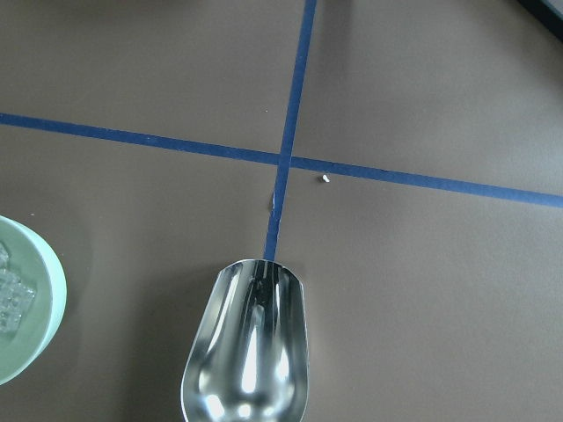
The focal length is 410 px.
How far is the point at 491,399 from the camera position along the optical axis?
0.345m

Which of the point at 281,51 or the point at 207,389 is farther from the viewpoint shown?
the point at 281,51

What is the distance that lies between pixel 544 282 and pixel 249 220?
10.24 inches

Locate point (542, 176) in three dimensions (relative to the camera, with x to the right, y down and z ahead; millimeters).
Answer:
(227, -29, 354)

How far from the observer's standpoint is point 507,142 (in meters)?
0.356

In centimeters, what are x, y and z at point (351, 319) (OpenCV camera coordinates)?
(5.9, 9.5, 35.1)

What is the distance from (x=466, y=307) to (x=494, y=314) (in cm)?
2.5

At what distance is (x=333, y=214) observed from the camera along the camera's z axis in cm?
35.6

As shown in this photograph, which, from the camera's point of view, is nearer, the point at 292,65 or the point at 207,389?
the point at 207,389

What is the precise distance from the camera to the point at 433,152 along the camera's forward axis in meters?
0.357

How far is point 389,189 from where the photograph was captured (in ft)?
1.168

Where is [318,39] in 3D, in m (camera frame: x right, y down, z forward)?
(0.032, -0.153, 0.365)

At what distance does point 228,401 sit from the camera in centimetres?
32.2

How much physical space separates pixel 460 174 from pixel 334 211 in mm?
115

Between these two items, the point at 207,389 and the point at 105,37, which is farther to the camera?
the point at 105,37

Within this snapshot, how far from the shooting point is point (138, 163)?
1.187 ft

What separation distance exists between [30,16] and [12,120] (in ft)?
0.320

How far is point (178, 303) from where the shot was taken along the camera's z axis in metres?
0.354

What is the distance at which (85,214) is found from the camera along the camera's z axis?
36.0cm

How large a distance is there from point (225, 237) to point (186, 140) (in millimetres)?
94

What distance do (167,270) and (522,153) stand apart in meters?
0.328
